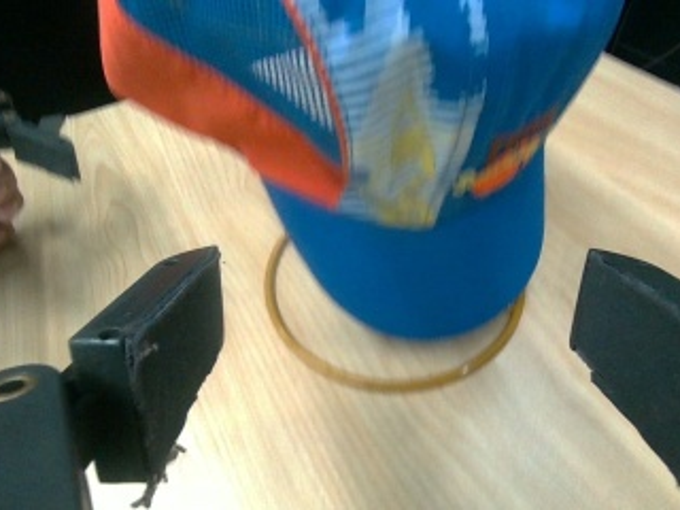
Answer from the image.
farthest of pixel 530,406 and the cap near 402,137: pixel 530,406
